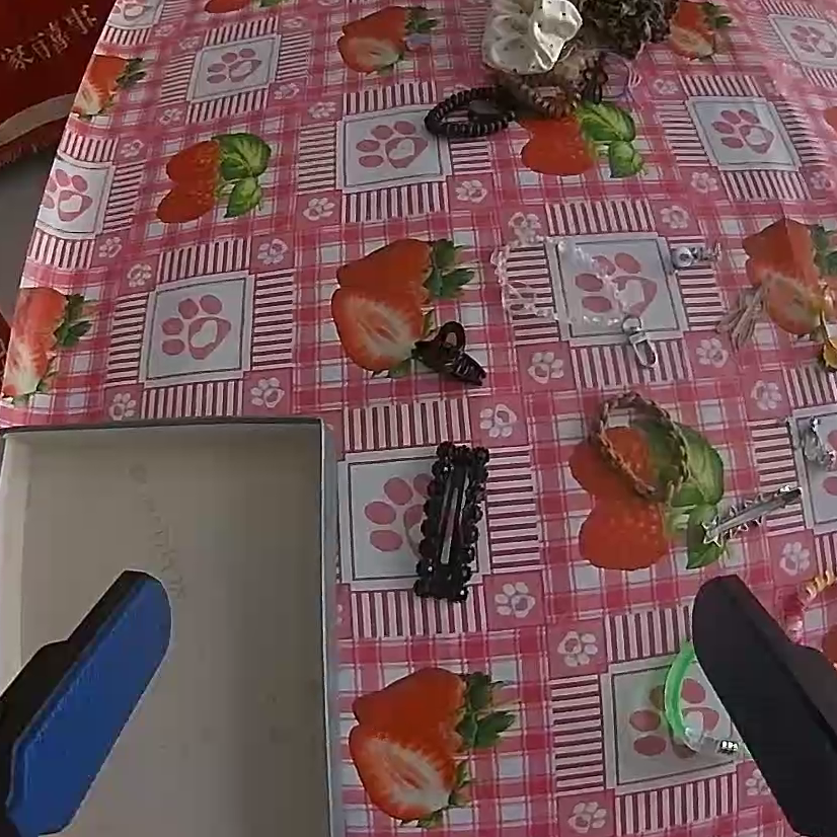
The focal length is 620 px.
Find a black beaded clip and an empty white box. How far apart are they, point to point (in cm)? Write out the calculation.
Black beaded clip: pixel (451, 522), depth ~ 30.3 cm
Empty white box: pixel (227, 642), depth ~ 29.3 cm
Difference across the image ~ 13.2 cm
Depth difference = 30.3 - 29.3 = 1.0 cm
Distance = sqrt(difference across the image**2 + depth difference**2) = sqrt(13.2**2 + 1.0**2) = 13.2 cm
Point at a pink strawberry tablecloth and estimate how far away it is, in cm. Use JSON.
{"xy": [623, 181], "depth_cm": 36.9}
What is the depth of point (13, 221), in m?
1.077
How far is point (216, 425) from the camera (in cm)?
30.7
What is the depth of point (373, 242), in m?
0.369
